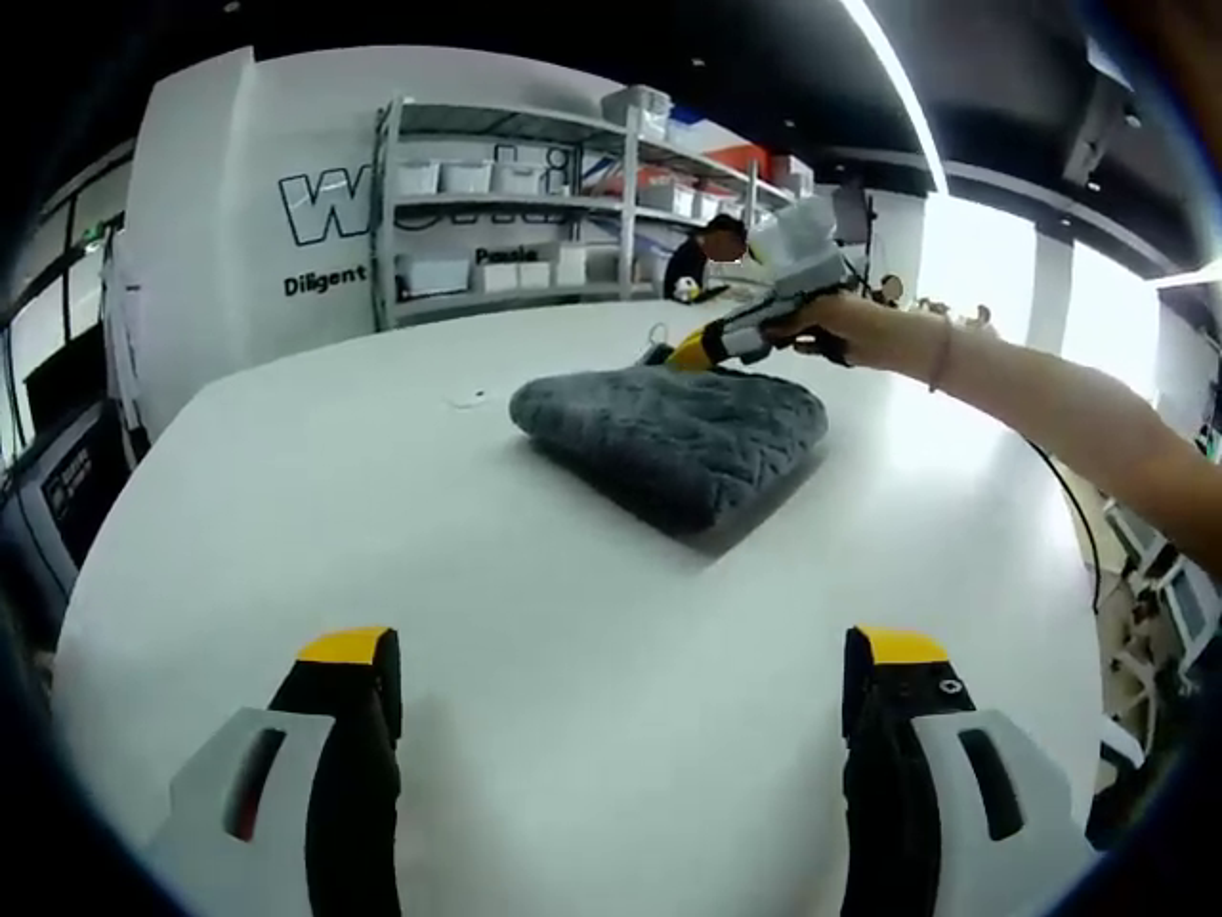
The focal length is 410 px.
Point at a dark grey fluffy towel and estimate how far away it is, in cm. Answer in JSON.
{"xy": [680, 447], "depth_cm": 21.4}
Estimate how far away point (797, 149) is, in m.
3.551
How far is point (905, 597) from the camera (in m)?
0.170
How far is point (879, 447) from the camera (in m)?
0.337
